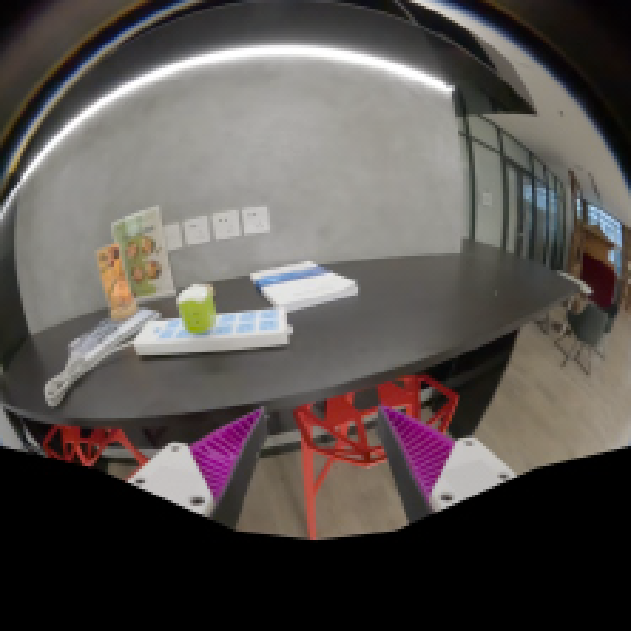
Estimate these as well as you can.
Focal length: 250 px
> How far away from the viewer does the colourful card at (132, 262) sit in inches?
25.7
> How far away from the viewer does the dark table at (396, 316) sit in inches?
20.3
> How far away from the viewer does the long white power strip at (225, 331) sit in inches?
17.1
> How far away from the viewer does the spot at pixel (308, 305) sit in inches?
22.9
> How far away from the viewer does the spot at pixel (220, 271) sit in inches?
31.9
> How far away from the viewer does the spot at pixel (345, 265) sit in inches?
34.8
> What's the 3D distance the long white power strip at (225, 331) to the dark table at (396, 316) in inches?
13.7
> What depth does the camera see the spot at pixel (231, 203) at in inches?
28.6
